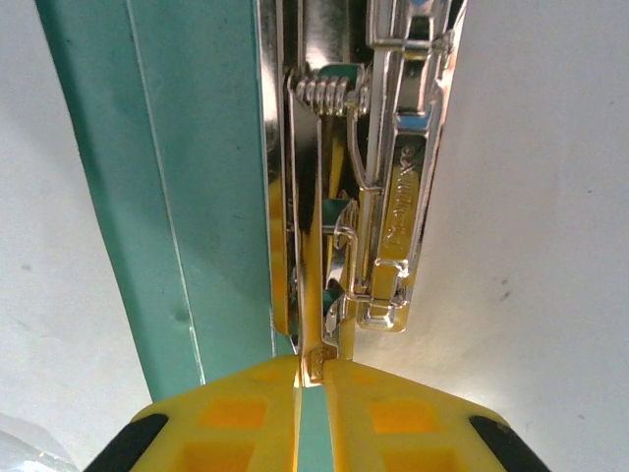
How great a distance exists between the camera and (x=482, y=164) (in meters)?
0.068

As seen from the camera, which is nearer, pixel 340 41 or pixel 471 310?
pixel 340 41

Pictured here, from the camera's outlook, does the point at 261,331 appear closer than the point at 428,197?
No

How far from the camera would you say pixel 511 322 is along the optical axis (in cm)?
8.7

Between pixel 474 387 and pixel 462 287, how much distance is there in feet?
0.109

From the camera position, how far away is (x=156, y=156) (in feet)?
0.233

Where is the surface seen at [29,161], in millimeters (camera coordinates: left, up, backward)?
(55, 14, -74)

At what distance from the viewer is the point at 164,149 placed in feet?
0.230

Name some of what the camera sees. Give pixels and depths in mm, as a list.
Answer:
- silver clip [388, 197]: 68 mm

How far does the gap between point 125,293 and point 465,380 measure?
3.37 inches

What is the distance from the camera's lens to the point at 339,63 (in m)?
0.061

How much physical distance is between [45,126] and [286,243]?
49 mm

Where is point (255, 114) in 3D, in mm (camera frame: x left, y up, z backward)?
(10, 21, -66)

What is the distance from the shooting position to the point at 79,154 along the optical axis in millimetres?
73

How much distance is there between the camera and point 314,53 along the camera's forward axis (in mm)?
60

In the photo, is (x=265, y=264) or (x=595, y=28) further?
(x=265, y=264)

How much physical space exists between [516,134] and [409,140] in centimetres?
2.0

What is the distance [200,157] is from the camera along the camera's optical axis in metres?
0.070
